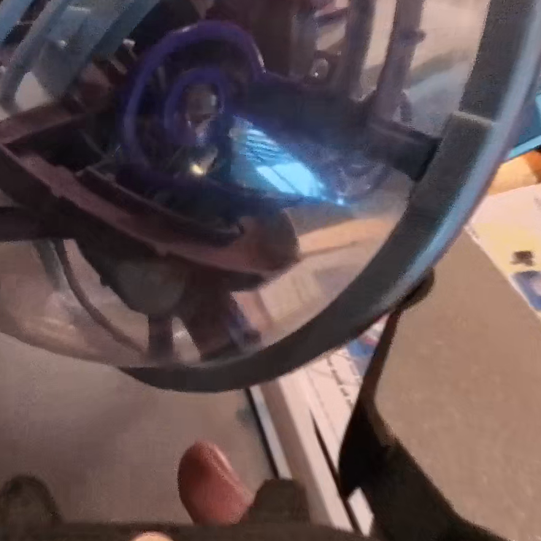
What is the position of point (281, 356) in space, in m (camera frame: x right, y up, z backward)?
(0.001, -0.017, -0.104)

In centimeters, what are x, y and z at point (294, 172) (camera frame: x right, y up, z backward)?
(0.3, 1.6, -7.9)

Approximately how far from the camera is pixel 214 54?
73mm

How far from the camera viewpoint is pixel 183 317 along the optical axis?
89 mm

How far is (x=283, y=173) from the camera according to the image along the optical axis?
0.260 feet

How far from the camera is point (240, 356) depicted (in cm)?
10.3

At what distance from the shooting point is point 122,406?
0.253 metres

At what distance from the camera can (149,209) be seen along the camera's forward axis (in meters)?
0.079

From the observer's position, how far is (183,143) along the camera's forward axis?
3.01 inches

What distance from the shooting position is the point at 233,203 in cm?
8.0

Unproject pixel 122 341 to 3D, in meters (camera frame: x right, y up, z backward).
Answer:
(-0.028, -0.013, -0.091)

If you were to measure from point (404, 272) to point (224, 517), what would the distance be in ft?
0.213

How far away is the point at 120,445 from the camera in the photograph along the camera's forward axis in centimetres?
24.0
